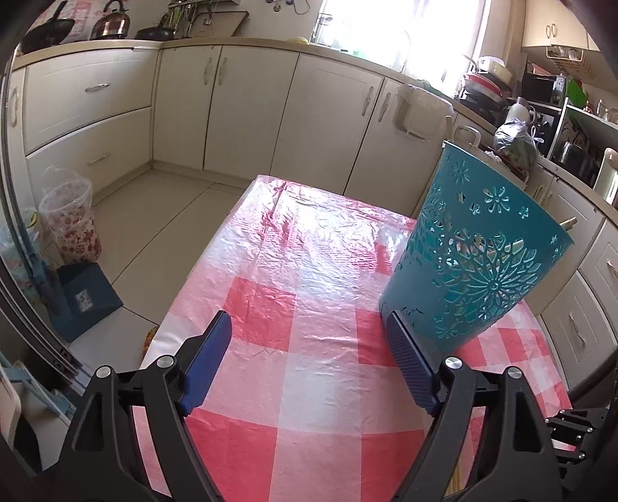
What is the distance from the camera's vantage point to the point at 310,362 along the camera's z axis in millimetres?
158

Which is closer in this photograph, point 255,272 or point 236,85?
point 255,272

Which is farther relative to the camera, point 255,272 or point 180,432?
point 255,272

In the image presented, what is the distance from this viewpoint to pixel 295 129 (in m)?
0.971

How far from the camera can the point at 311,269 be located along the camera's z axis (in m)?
0.234

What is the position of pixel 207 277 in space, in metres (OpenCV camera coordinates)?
(-0.083, 0.021, 0.184)

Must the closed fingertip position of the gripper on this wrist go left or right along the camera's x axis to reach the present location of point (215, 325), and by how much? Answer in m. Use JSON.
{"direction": "left", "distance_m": 0.041}

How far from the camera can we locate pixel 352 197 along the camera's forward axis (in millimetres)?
1136

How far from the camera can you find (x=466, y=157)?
0.112 m

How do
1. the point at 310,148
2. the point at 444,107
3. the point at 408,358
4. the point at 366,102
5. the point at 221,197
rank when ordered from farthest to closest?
the point at 221,197 → the point at 310,148 → the point at 366,102 → the point at 444,107 → the point at 408,358

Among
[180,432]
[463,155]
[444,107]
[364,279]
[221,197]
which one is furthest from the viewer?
[221,197]

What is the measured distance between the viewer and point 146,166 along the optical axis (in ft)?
3.592

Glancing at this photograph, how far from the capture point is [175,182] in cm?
110.3

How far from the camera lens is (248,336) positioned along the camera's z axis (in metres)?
0.159

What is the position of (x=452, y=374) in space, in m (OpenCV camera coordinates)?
(0.050, 0.043, 0.063)

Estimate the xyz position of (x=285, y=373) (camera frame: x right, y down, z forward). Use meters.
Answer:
(-0.015, 0.083, 0.146)

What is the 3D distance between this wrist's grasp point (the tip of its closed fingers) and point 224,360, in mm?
67

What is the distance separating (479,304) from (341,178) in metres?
1.032

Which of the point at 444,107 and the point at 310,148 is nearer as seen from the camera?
the point at 444,107

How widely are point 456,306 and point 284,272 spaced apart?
0.492 ft

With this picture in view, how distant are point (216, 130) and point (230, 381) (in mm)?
1173

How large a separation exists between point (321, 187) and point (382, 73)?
62.6cm

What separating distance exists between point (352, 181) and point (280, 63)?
65.4 centimetres

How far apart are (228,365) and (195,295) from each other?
0.201ft

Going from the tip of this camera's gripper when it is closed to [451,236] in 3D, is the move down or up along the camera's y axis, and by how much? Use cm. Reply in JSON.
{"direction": "up", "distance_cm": 4.4}

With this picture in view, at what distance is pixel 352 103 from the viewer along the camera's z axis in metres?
0.862

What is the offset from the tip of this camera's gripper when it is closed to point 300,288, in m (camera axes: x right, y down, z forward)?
(-0.006, -0.001, 0.080)
